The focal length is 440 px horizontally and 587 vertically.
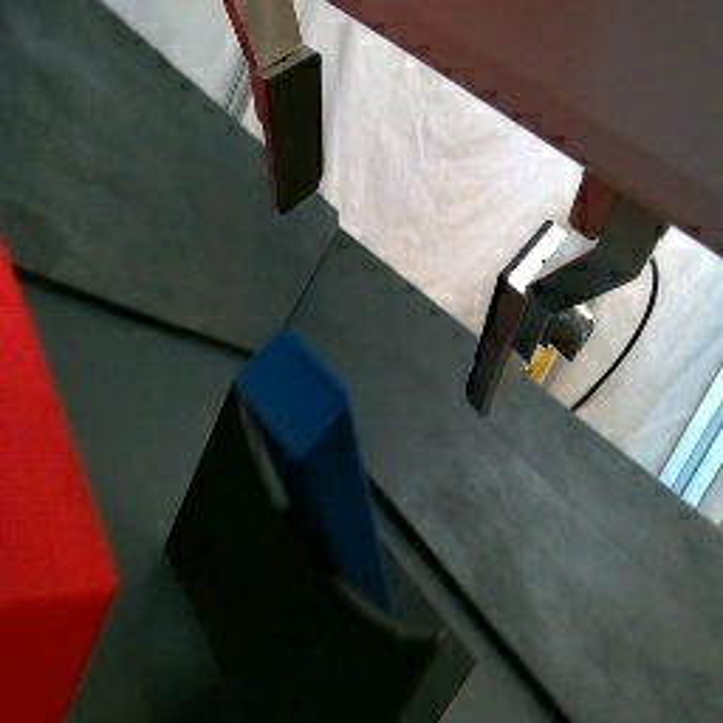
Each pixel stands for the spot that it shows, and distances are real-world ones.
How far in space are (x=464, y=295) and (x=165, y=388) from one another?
1.460ft

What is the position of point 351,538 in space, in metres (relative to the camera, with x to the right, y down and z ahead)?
(0.000, 0.046, 0.157)

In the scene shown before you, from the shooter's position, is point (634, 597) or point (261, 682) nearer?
point (261, 682)

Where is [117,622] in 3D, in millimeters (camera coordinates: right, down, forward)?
(-90, 74, 167)

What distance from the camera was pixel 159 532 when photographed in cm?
21.6

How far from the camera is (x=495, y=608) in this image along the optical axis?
343mm

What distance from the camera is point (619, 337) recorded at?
0.53 metres

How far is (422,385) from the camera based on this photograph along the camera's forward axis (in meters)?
0.47

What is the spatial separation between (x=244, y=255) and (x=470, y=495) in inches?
11.95

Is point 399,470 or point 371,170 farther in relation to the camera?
point 371,170

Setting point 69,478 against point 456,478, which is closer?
point 69,478

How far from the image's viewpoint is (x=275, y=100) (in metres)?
0.13

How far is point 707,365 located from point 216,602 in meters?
0.53

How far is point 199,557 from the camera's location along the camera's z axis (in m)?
0.20

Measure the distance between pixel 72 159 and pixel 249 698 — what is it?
33.6 cm

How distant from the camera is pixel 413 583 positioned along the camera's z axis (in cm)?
24.6

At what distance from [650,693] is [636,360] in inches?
11.61

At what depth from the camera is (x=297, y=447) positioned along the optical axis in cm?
11.8

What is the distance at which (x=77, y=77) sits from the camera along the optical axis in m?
0.36

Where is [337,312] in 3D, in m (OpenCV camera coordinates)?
(-0.019, -0.049, 0.547)

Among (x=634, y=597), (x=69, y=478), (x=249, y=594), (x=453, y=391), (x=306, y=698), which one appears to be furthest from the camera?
(x=453, y=391)

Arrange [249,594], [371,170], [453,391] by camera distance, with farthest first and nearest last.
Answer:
[371,170] > [453,391] > [249,594]

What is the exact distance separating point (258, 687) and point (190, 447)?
146 millimetres
